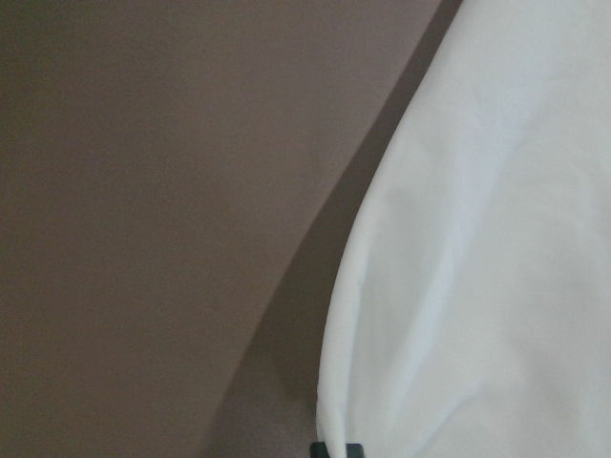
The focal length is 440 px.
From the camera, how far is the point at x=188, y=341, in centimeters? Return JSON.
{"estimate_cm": 17.7}
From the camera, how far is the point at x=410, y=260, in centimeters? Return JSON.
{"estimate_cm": 18.4}
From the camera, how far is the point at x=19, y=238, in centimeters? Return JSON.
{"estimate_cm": 16.7}
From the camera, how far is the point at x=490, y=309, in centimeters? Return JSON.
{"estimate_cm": 19.7}
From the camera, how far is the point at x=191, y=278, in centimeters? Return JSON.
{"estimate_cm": 17.7}
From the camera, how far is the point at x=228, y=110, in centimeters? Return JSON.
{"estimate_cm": 18.1}
